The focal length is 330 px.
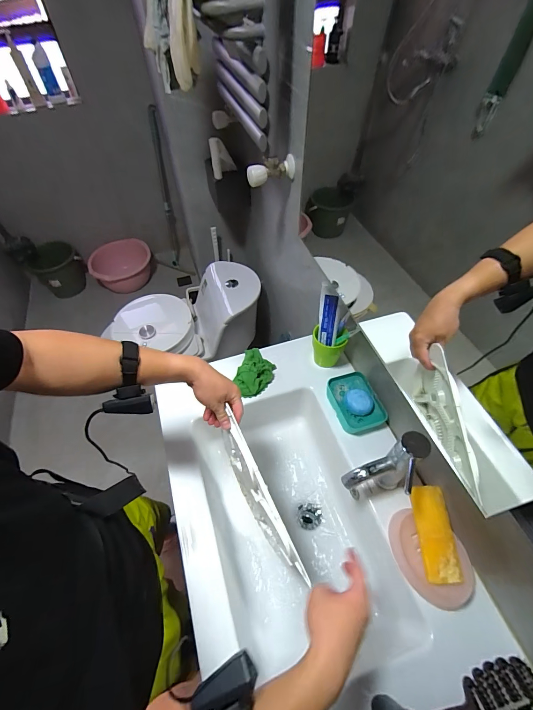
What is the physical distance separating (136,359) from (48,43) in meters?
1.716

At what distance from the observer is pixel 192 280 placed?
2060 mm

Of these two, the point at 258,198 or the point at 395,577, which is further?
the point at 258,198

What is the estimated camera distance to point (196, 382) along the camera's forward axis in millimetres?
520

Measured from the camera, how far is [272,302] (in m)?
1.544

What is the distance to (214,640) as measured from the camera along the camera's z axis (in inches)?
18.96

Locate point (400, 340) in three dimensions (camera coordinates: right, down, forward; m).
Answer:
(0.340, -0.030, 0.855)

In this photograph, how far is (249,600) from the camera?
0.626 meters

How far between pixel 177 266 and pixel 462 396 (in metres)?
1.785

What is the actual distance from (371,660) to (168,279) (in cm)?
200.1

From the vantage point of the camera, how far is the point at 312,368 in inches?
31.87

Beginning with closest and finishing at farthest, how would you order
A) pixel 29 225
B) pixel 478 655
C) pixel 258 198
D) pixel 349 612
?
pixel 349 612
pixel 478 655
pixel 258 198
pixel 29 225

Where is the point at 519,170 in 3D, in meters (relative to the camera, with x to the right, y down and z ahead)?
(0.959, -0.694, 1.334)

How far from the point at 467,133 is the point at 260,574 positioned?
72.75 inches

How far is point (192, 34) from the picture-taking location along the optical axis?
63.9 cm

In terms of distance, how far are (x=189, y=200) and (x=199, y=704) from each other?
5.097ft

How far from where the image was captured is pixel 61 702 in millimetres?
271

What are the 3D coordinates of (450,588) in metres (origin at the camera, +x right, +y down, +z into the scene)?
(0.293, 0.376, 0.512)

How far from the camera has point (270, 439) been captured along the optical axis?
808mm

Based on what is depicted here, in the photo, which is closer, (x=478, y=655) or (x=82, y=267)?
(x=478, y=655)

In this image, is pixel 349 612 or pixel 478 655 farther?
pixel 478 655

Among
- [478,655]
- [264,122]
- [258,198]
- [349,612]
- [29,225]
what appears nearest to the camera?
[349,612]

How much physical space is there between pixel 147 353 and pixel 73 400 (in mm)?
1358
